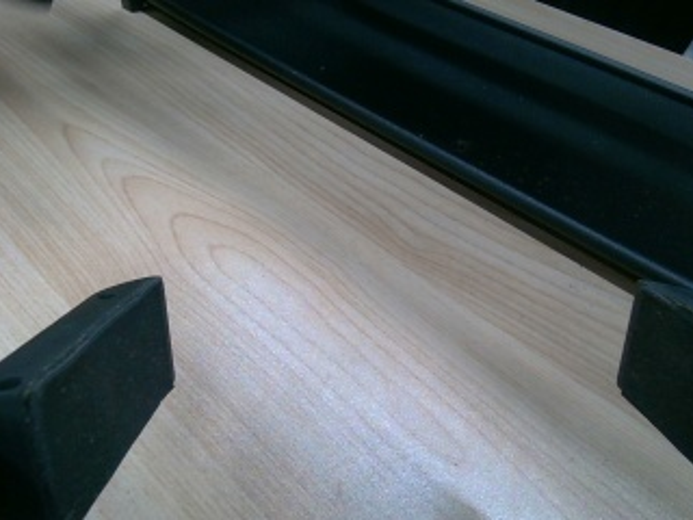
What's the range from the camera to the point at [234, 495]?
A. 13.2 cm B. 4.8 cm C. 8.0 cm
A.
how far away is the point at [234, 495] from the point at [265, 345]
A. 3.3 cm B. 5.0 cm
B.
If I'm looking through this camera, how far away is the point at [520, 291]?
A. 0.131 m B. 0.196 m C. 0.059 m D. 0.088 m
B.
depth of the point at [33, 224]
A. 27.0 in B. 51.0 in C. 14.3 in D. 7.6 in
D.
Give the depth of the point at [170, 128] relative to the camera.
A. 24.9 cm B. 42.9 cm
A.
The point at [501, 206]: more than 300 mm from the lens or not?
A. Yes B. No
B.
